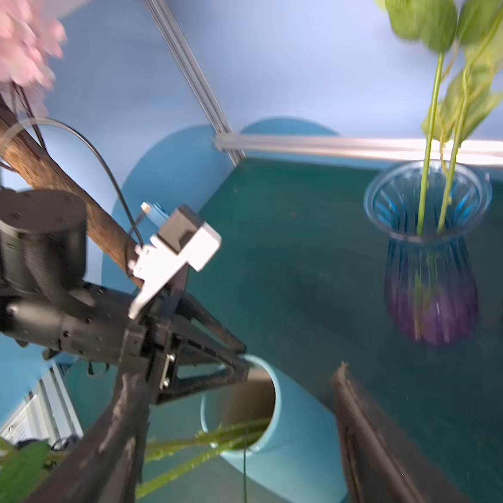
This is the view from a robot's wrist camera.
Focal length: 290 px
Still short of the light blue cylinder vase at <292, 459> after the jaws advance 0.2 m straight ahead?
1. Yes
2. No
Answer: 2
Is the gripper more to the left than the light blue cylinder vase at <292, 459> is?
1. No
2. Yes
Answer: 2
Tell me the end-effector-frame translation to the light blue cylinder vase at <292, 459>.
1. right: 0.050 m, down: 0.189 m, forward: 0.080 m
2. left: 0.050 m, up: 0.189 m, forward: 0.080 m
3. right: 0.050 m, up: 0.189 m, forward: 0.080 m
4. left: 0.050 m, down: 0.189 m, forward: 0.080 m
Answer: 1
